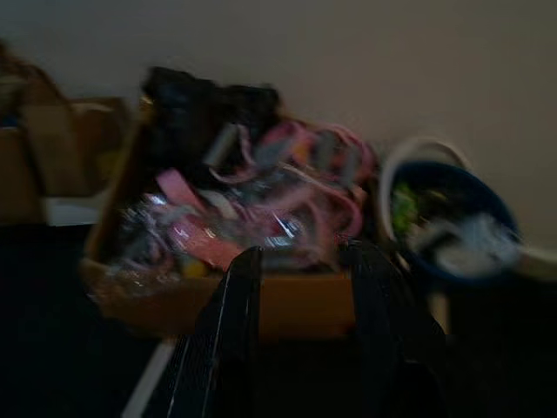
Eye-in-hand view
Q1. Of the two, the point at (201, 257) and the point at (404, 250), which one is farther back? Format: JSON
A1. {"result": "point at (404, 250)"}

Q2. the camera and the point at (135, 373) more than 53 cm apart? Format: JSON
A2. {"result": true}

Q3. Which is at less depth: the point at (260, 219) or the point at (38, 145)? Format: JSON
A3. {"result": "point at (260, 219)"}

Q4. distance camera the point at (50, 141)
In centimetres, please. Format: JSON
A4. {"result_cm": 78.7}

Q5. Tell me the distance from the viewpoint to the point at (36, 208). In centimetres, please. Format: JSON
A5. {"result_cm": 86.1}

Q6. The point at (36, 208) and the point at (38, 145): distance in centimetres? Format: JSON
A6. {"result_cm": 16.4}

